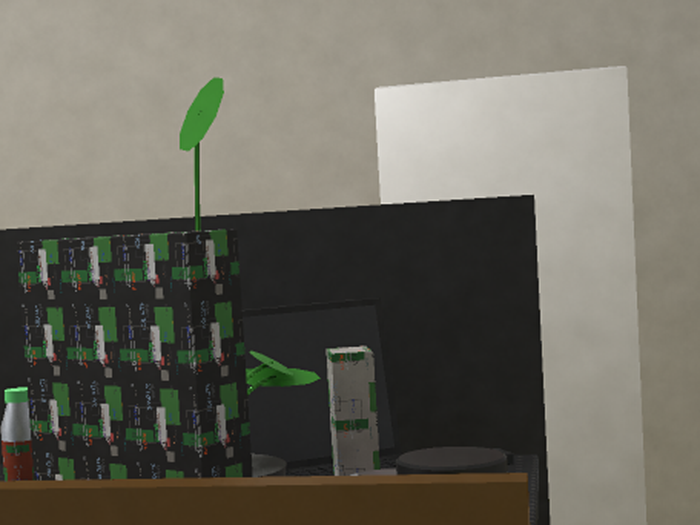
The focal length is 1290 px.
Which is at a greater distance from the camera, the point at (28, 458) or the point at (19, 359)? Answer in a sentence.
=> I think the point at (19, 359).
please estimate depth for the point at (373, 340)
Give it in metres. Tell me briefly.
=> 1.6m, roughly.
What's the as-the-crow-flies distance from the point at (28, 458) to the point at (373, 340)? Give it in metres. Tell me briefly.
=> About 0.4m, straight-line.
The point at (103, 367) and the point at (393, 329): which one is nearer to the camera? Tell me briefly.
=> Looks like the point at (103, 367).
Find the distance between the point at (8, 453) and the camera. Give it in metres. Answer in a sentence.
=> The camera is 1.4m from the point at (8, 453).
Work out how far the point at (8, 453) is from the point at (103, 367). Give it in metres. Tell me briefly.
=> Approximately 0.5m.
